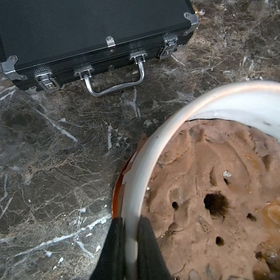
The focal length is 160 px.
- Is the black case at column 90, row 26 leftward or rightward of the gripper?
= left
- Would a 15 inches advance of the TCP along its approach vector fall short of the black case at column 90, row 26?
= no
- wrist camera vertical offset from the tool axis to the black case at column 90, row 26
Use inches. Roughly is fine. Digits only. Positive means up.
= 5
